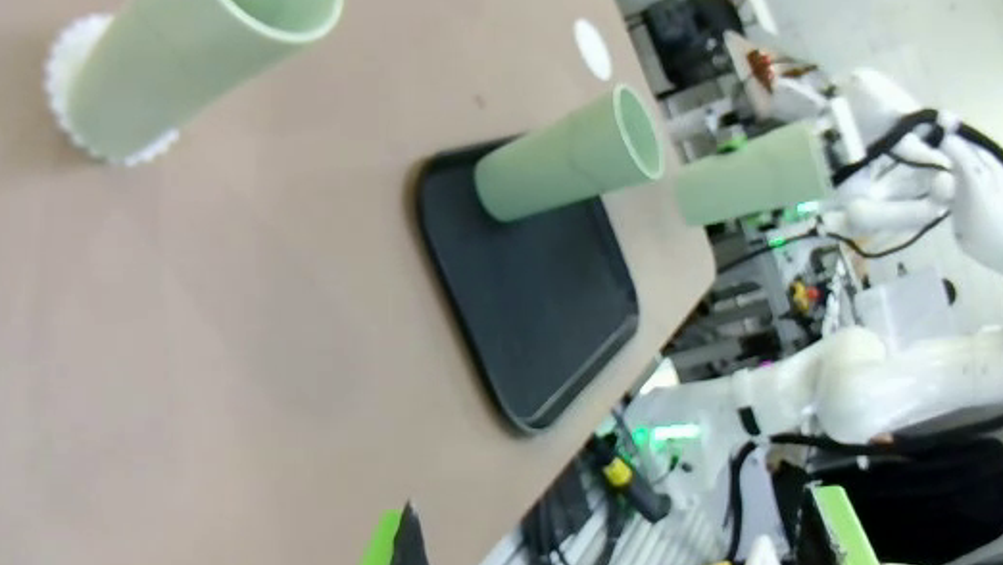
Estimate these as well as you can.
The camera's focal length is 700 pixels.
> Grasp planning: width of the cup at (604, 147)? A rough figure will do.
approx. 0.07m
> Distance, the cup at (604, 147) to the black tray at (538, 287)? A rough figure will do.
approx. 0.19m
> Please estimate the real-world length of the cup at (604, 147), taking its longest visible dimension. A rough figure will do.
approx. 0.17m
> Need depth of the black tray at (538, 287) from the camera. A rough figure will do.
approx. 0.69m
